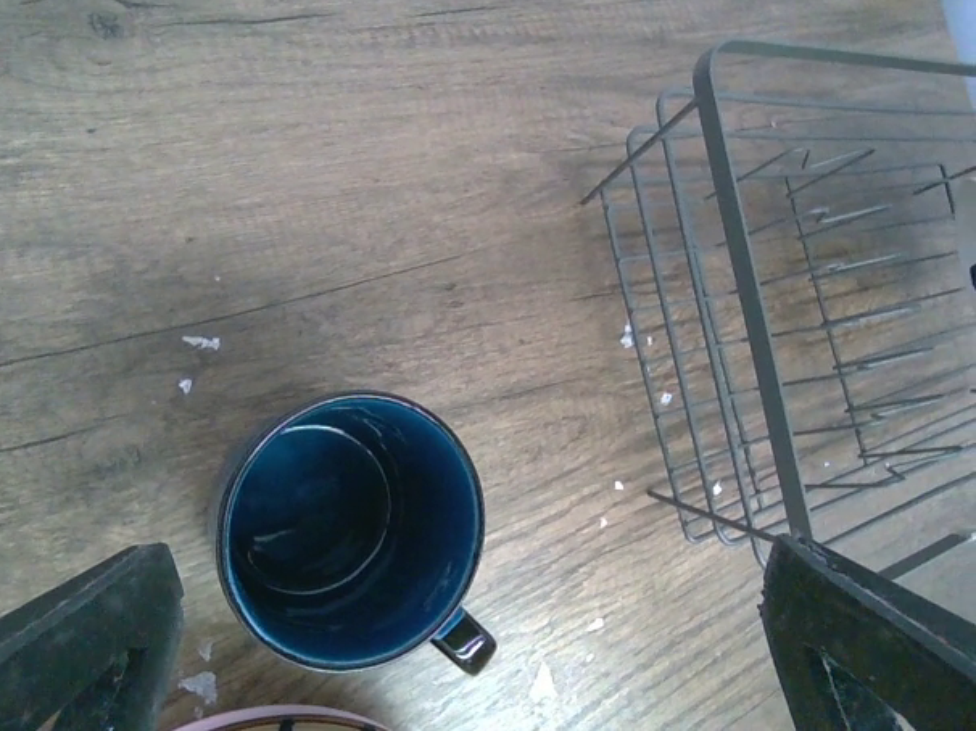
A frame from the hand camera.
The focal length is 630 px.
Quick check: fingertips to the mug @ (348, 528), along the approach axis, how far, in cm? Answer in JSON. Answer: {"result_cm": 14.9}
how far do the fingers have to go forward to get to the dish rack @ (788, 219)
Answer in cm. Answer in JSON. Answer: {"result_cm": 38.1}
Left of the end effector or right of it, where's the mug @ (348, 528)? Answer in JSON. Answer: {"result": "left"}
Please say whether the dish rack @ (788, 219) lies to the right of the robot's hand. Answer in JSON. Answer: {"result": true}
